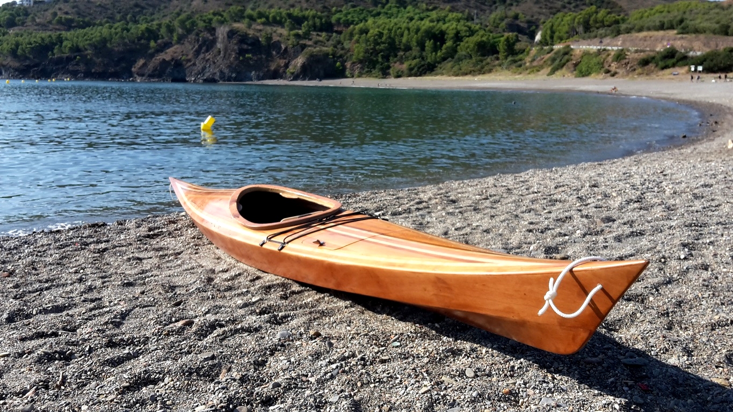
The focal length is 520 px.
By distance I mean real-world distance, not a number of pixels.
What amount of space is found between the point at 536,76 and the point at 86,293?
233 ft

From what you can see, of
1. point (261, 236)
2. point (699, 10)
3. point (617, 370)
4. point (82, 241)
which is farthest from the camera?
point (699, 10)

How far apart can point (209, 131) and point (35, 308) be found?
1957 centimetres

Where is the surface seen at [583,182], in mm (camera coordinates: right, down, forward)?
(4238, -455, 10125)

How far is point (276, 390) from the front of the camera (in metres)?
3.54

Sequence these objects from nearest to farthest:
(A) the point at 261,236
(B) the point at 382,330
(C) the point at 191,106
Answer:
(B) the point at 382,330 < (A) the point at 261,236 < (C) the point at 191,106

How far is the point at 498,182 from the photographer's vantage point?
432 inches

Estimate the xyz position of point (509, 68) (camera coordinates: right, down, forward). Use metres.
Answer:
(21.45, -20.61, 77.75)

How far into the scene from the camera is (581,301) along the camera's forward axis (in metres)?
3.14

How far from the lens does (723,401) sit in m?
3.35

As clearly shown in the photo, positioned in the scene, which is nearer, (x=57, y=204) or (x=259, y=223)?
(x=259, y=223)

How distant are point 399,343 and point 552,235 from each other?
3.38m

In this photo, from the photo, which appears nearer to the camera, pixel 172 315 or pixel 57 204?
pixel 172 315

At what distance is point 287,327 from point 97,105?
4473cm

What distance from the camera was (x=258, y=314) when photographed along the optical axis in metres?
4.80

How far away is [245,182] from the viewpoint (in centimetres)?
1301

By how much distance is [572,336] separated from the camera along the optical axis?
3.30 meters

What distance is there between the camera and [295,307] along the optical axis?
4.92 m

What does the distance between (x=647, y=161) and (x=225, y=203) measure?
435 inches

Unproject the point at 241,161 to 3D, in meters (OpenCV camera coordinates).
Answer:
(-3.83, -1.36, 15.97)

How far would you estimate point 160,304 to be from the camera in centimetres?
505

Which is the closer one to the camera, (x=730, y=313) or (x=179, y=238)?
(x=730, y=313)

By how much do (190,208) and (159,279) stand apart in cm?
169
